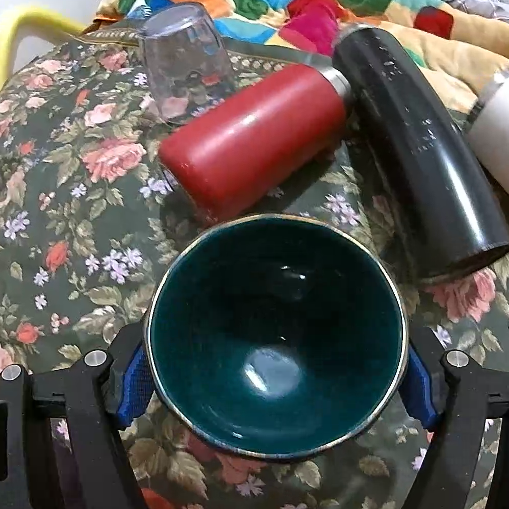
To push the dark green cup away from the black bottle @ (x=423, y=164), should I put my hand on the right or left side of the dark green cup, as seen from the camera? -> right
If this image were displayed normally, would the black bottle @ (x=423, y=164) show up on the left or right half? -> right
